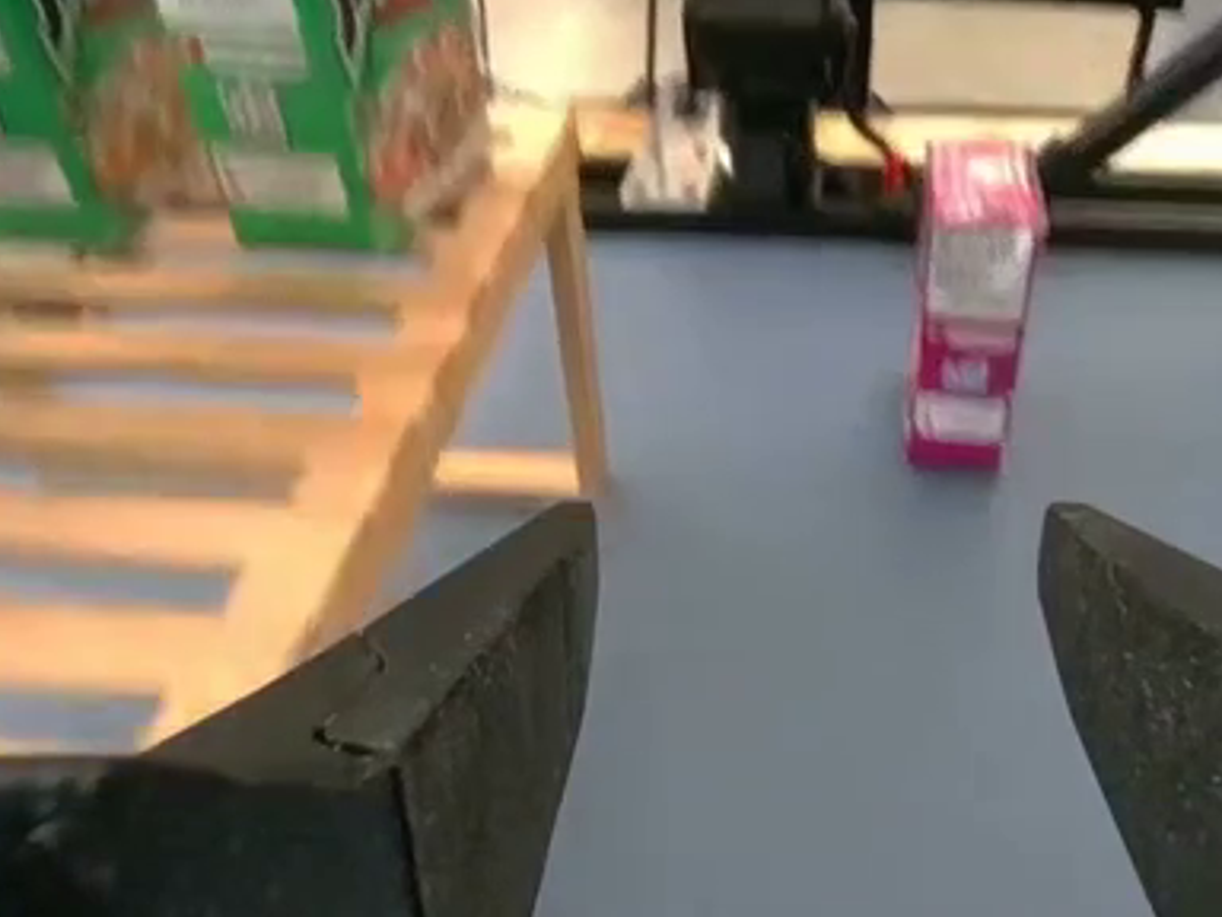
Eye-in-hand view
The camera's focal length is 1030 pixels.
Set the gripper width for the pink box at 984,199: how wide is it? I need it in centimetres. My estimate is 4.0 centimetres.
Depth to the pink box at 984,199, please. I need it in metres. I'd estimate 0.380 metres.
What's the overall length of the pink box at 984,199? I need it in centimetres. Around 13.2 centimetres long.
